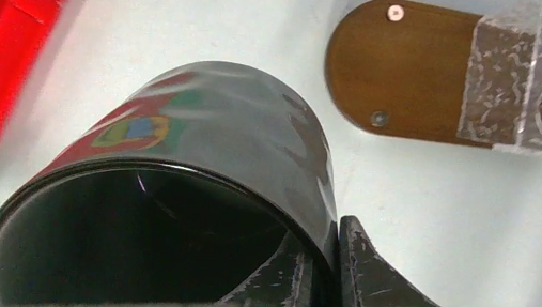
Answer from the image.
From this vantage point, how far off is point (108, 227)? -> Looks like 16.2 centimetres.
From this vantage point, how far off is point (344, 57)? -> Looks like 32.8 centimetres.
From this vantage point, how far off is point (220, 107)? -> Looks like 13.1 centimetres.
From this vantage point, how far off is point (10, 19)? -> Looks like 29.4 centimetres.
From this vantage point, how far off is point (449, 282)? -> Looks like 36.8 centimetres.
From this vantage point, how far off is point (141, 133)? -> Looks like 11.3 centimetres.
